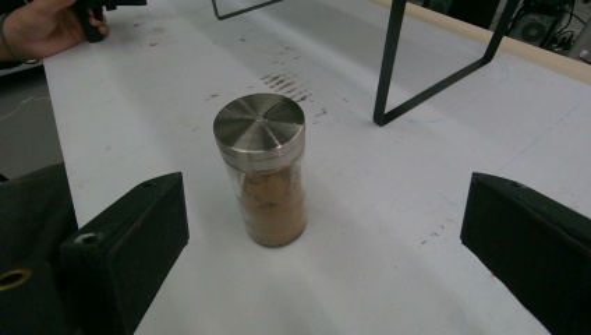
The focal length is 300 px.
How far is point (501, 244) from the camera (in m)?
0.081
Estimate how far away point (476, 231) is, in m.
0.091
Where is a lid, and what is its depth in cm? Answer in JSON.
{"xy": [259, 127], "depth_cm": 15.6}
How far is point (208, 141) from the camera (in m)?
0.300
